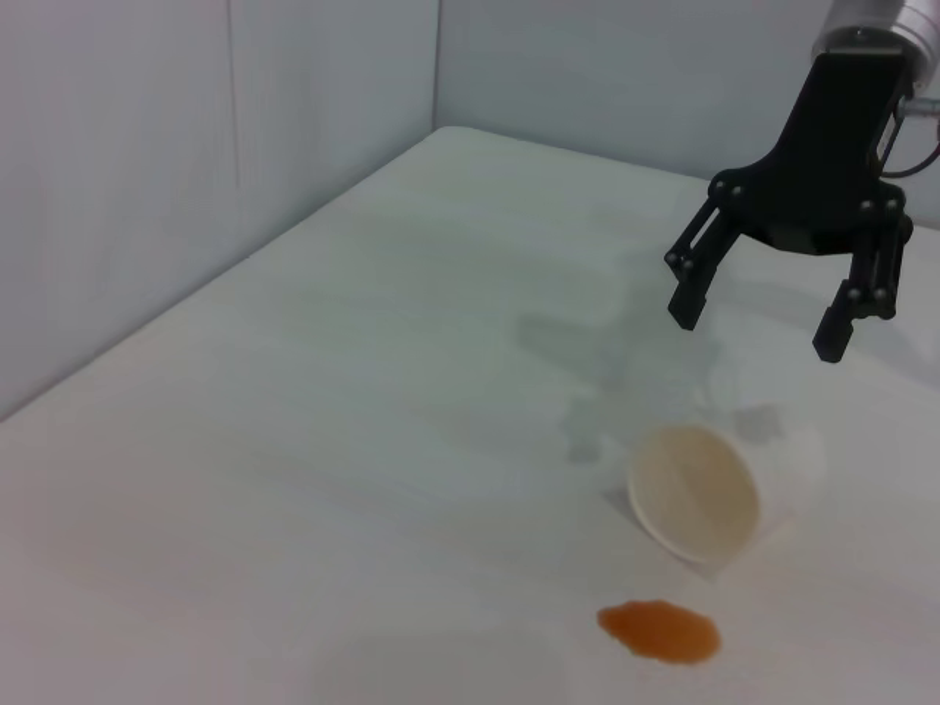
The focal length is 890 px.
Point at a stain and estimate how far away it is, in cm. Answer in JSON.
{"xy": [661, 630], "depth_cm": 39.9}
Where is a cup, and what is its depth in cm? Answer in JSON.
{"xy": [696, 492], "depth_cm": 45.0}
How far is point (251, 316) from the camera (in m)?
0.582
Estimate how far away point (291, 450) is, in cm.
47.4
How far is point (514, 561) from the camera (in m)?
0.424
